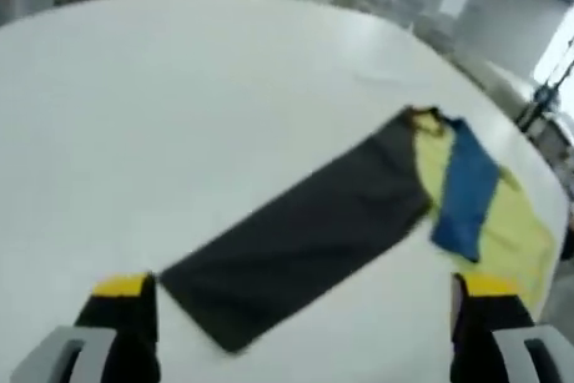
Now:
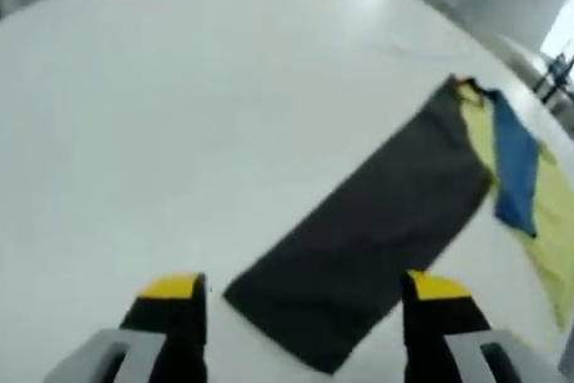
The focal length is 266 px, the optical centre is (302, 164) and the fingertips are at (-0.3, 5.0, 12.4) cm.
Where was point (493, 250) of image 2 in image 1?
[421, 271]
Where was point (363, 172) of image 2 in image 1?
[297, 193]
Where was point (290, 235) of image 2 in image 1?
[222, 241]
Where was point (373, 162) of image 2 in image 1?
[309, 183]
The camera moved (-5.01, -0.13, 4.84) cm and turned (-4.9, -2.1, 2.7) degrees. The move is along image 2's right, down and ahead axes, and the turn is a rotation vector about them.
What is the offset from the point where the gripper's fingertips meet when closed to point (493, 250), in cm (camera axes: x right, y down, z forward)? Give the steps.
Match in image 1: (421, 271)
Lens distortion: too large to triangulate
Depth by eye ≈ 21.8 cm
Right of the camera ≈ 20.4 cm
Down from the camera ≈ 9.1 cm
From the fingertips = (right, down, depth) - fingertips = (20.4, 9.1, 21.8) - (-0.3, 5.0, 12.4) = (20.7, 4.1, 9.4) cm
Is that point where the fingertips would close? no
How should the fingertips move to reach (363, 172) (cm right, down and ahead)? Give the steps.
Match in image 1: (297, 193)
Lens distortion: small
Without the rotation = (297, 193) rotated by (4.9, 2.1, -2.7) degrees = (308, 170)
Shift in x = 308 - 363 = -55 px
Pixels from centre = 308 - 302 = 6 px
Depth = (focal length · move right - pixels from centre · move ahead) / shift = (266 · (-5.01) - 6 · 4.84) / (-55) = (-1332.66 - 29.04) / (-55) = -1361.7 / (-55) = 24.8 cm
Right of the camera = (x - centre x) · depth / focal length = (363 - 302) · 24.8 / 266 = 5.7 cm
Down from the camera = (y - centre y) · depth / focal length = (172 - 164) · 24.8 / 266 = 0.7 cm
From the fingertips = (right, down, depth) - fingertips = (5.7, 0.7, 24.8) - (-0.3, 5.0, 12.4) = (6.0, -4.3, 12.4) cm
Is that point where the fingertips would close? no
